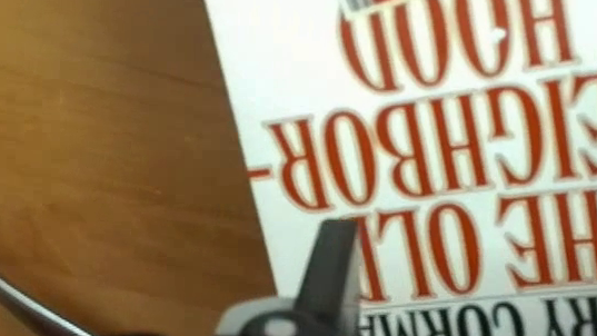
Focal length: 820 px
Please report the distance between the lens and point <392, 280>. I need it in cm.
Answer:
18.8
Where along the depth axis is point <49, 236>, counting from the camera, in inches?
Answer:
11.3
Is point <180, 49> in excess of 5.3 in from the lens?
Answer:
yep
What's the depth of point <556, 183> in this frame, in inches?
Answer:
6.6
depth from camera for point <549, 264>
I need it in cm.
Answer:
17.4
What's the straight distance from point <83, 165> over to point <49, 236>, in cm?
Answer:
3.1
